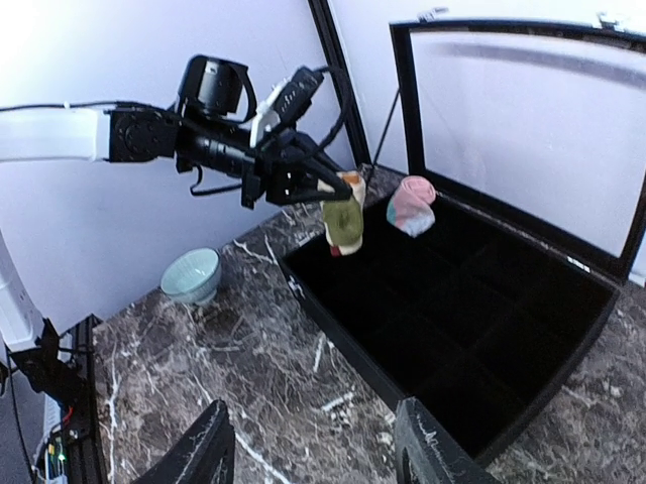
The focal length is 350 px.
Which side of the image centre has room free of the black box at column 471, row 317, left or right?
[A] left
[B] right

[A] left

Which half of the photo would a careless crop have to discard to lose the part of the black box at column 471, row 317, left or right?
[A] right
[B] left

[A] right

